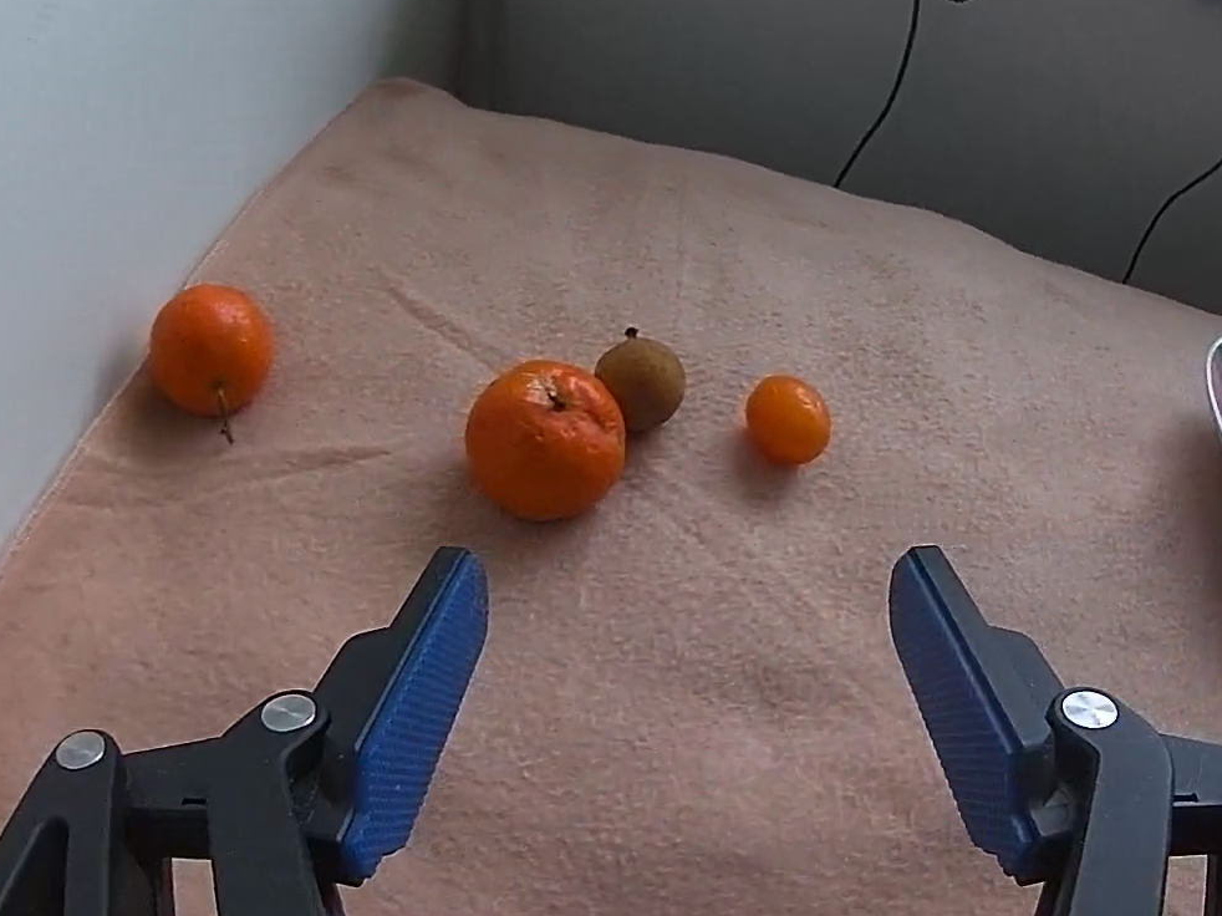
**Question:** the big orange @ (541,439) broader than 30 millimetres
**Answer:** Yes

**Question:** depth from camera for the peach-pink towel cloth @ (687,901)
Answer in a sentence.
**Answer:** Along the camera's viewing axis, the peach-pink towel cloth @ (687,901) is 131 millimetres out.

**Question:** what is distance of the big orange @ (541,439) to the camera
Answer in a sentence.
**Answer:** The depth at the big orange @ (541,439) is 180 millimetres.

**Question:** what is distance between the peach-pink towel cloth @ (687,901) and the big orange @ (541,439)
Answer in a sentence.
**Answer:** The actual distance between the peach-pink towel cloth @ (687,901) and the big orange @ (541,439) is close to 112 millimetres.

